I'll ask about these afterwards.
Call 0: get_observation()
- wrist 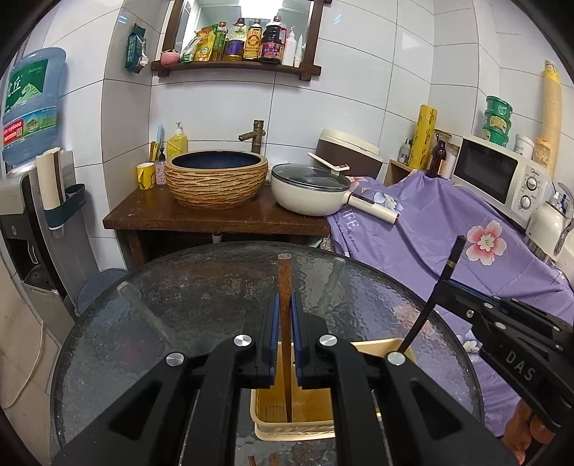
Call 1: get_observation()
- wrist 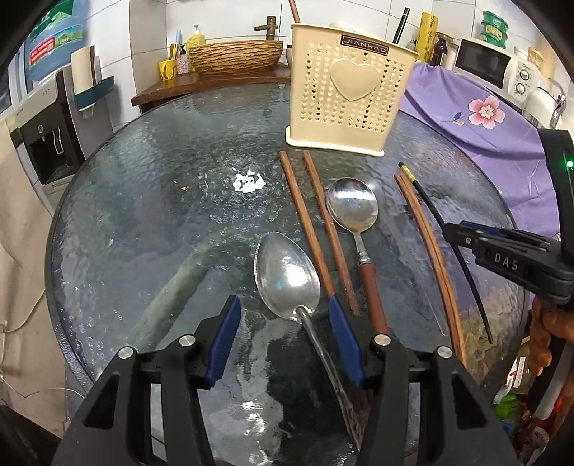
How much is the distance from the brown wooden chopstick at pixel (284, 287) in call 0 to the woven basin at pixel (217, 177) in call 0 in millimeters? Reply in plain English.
The brown wooden chopstick at pixel (284, 287) in call 0 and the woven basin at pixel (217, 177) in call 0 are 579 millimetres apart.

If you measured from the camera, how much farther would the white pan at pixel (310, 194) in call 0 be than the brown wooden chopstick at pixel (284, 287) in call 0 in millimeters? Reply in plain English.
Depth-wise, the white pan at pixel (310, 194) in call 0 exceeds the brown wooden chopstick at pixel (284, 287) in call 0 by 552 millimetres.

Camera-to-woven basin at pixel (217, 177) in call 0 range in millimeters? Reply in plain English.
In camera coordinates, the woven basin at pixel (217, 177) in call 0 has a depth of 616 millimetres.

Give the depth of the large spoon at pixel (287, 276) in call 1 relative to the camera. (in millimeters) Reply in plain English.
The z-distance from the camera to the large spoon at pixel (287, 276) in call 1 is 128 millimetres.

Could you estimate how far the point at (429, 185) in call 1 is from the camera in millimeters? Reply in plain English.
The camera sees the point at (429, 185) in call 1 at a depth of 241 millimetres.

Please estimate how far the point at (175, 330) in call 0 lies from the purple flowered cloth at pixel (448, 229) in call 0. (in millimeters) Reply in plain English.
The Euclidean distance from the point at (175, 330) in call 0 to the purple flowered cloth at pixel (448, 229) in call 0 measures 908 millimetres.

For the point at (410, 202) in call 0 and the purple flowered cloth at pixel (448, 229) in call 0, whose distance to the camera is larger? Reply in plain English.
Of the two, the point at (410, 202) in call 0 and the purple flowered cloth at pixel (448, 229) in call 0, the farther is the point at (410, 202) in call 0.

